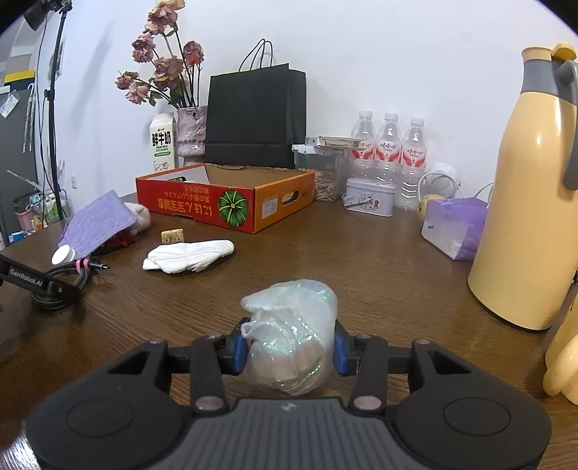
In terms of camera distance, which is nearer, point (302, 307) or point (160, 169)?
point (302, 307)

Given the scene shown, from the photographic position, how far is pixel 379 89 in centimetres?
52.7

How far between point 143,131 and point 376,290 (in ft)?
3.524

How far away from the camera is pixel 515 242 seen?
199 millimetres

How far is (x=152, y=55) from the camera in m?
0.557

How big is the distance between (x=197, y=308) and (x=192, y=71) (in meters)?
0.646

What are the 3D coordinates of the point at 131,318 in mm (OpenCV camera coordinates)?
(-146, 53, 214)

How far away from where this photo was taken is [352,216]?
0.505 metres

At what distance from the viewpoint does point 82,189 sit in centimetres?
126.6

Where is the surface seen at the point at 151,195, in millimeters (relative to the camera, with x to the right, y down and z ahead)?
(-280, -132, 483)

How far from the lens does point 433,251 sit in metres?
0.376

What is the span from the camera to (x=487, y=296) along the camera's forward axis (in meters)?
0.236

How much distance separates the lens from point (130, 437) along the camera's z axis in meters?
0.039

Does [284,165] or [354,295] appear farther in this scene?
[284,165]

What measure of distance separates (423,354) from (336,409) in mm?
41

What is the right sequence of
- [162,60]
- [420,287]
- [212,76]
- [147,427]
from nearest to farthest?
[147,427] → [420,287] → [162,60] → [212,76]

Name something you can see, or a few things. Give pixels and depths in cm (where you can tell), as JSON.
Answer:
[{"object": "clear shimmering bag", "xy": [289, 336]}, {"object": "purple gift bag", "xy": [455, 227], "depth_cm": 34.1}, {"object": "tall cream flask", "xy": [523, 202]}]

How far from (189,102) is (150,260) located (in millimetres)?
598
